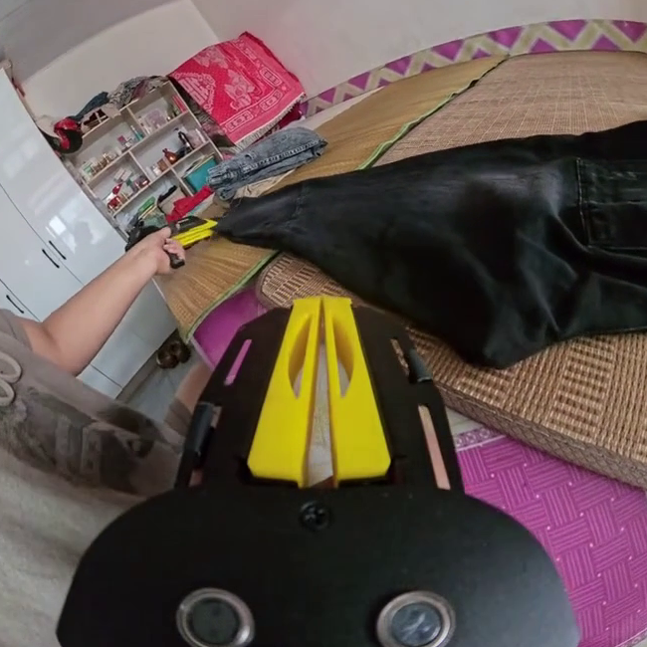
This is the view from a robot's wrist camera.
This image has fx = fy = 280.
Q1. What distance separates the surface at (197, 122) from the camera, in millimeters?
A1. 2255mm

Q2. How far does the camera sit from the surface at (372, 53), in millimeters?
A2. 1603mm

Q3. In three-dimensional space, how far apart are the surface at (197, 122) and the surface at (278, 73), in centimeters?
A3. 96.4cm

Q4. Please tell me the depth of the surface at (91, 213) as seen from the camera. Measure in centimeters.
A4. 168.2cm

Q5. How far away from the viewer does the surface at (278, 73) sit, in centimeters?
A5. 215.1cm

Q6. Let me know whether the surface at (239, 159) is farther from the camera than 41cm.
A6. yes

